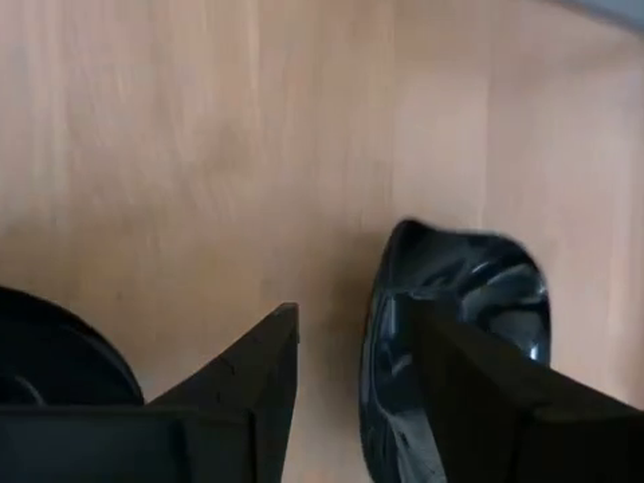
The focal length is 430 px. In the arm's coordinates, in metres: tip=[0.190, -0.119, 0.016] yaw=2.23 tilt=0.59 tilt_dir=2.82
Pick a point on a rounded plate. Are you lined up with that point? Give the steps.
Rounded plate: at (482, 290)
Going straight down, the gripper lands at: (290, 299)
Offset right in the picture ≈ 0.057 m
Offset up in the picture ≈ 0.002 m
Picture right, in the arm's axes = (cos(yaw), sin(yaw)) = (cos(2.23), sin(2.23)) = (-0.612, 0.790)
Picture up, in the arm's axes = (-sin(yaw), cos(yaw)) = (-0.790, -0.612)
Move = offset right · picture right + offset up · picture up = 0.057 · (-0.612, 0.790) + 0.002 · (-0.790, -0.612) = (-0.036, 0.044) m
New position = tip + move = (0.190, -0.119) + (-0.036, 0.044) = (0.154, -0.075) m
Length of the move = √((-0.036)² + 0.044²) = 0.057 m
Lined up (within 0.02 m)? 0.057 ≥ 0.02, so no
